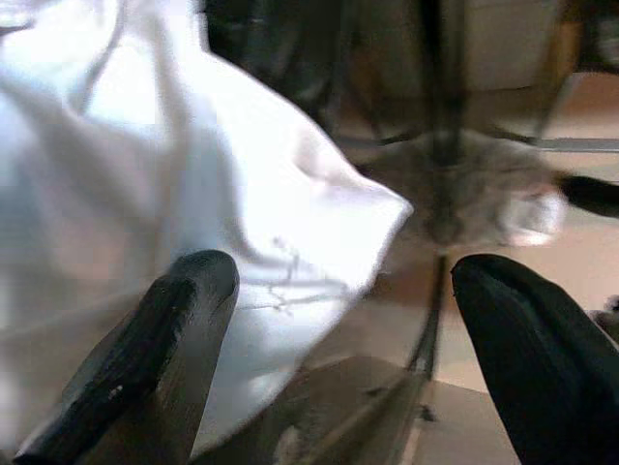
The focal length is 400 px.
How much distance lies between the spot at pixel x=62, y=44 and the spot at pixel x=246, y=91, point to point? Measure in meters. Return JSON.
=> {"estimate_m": 0.046}
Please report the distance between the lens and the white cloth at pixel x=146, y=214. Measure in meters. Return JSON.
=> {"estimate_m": 0.098}
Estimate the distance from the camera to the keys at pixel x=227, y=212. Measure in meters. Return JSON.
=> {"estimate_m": null}
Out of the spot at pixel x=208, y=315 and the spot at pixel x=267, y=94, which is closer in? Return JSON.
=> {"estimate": "spot at pixel x=208, y=315"}
